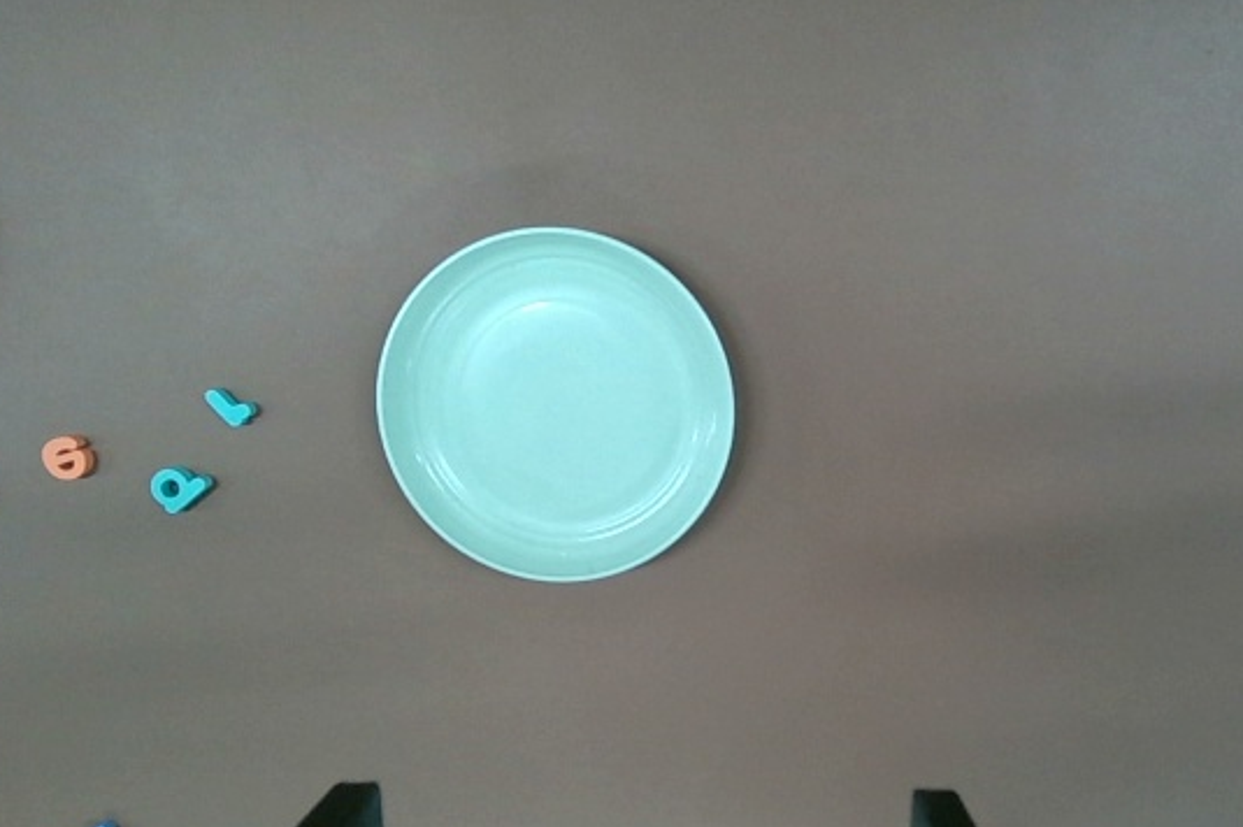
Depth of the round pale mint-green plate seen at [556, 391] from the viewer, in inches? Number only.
20.4
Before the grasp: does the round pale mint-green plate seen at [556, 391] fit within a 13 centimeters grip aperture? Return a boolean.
False
